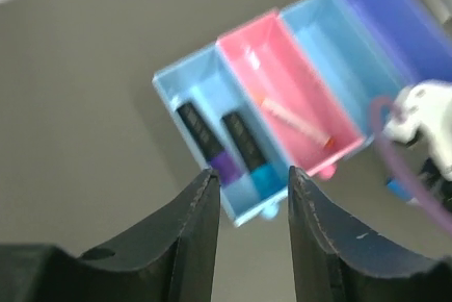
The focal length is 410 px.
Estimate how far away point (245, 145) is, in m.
0.45
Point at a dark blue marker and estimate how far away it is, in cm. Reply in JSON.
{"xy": [245, 146], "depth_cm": 44.6}
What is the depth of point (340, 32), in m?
0.48
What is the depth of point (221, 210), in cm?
44.2
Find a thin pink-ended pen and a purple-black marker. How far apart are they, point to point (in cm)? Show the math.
Thin pink-ended pen: at (294, 116), depth: about 47.3 cm
Purple-black marker: at (201, 133), depth: about 44.9 cm
Difference in the image plane: about 10.8 cm
Depth difference = 47.3 - 44.9 = 2.4 cm
Total distance = sqrt(difference in the image plane^2 + depth difference^2) = sqrt(10.8^2 + 2.4^2) = 11.1 cm
